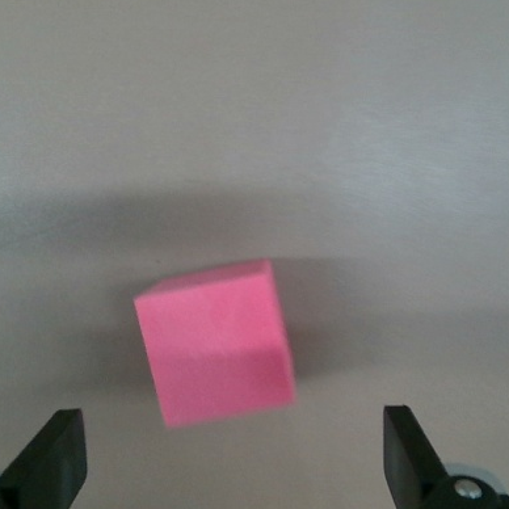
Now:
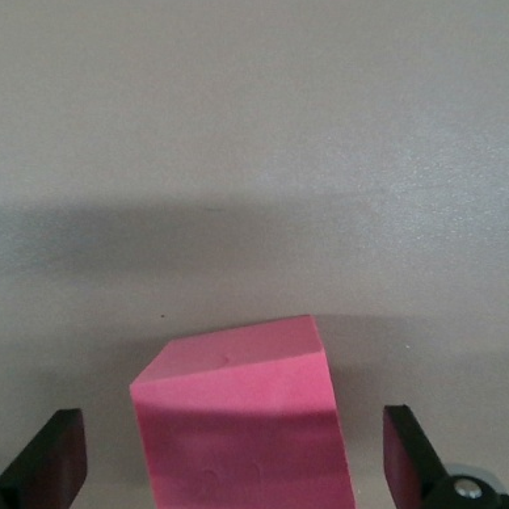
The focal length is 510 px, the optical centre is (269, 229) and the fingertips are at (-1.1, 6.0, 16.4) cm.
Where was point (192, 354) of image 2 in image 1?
[176, 283]
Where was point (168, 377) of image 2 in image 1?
[159, 294]
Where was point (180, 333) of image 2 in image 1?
[170, 274]
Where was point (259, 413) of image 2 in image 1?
[224, 317]
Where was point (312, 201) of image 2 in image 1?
[267, 173]
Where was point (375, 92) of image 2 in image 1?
[313, 89]
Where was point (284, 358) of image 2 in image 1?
[238, 279]
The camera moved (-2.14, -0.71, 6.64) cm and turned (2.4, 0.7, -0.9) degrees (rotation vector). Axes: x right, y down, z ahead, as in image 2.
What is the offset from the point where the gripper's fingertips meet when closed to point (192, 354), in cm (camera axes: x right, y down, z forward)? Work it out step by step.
Match in image 1: (176, 283)
Lens distortion: small
Without the rotation = (176, 283) rotated by (-2.4, -0.7, 0.9) degrees = (168, 303)
Shift in y = 303 − 354 = -51 px
Pixels from centre = 303 − 229 = 74 px
Depth = (focal length × move down − pixels from centre × move ahead) ÷ shift = (510 × (-0.71) − 74 × 6.64) ÷ (-51) = (-362.1 − 491.36) ÷ (-51) = -853.46 ÷ (-51) = 16.7 cm
Right of the camera = (x − centre x) × depth ÷ focal length = (192 − 269) × 16.7 ÷ 510 = -2.5 cm
Down from the camera = (y − centre y) × depth ÷ focal length = (354 − 229) × 16.7 ÷ 510 = 4.1 cm
Offset = (right, down, depth) − fingertips = (-2.5, 4.1, 16.7) − (-1.1, 6.0, 16.4) = (-1.4, -1.9, 0.3) cm
Between the fingers? no
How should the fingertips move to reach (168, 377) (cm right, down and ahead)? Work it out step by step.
Match in image 1: (159, 294)
Lens distortion: small
Without the rotation = (159, 294) rotated by (-2.4, -0.7, 0.9) degrees = (151, 314)
Shift in y = 314 − 377 = -63 px
Pixels from centre = 314 − 229 = 85 px
Depth = (focal length × move down − pixels from centre × move ahead) ÷ shift = (510 × (-0.71) − 85 × 6.64) ÷ (-63) = (-362.1 − 564.4) ÷ (-63) = -926.5 ÷ (-63) = 14.7 cm
Right of the camera = (x − centre x) × depth ÷ focal length = (168 − 269) × 14.7 ÷ 510 = -2.9 cm
Down from the camera = (y − centre y) × depth ÷ focal length = (377 − 229) × 14.7 ÷ 510 = 4.3 cm
Offset = (right, down, depth) − fingertips = (-2.9, 4.3, 14.7) − (-1.1, 6.0, 16.4) = (-1.8, -1.7, -1.7) cm
Between the fingers? no
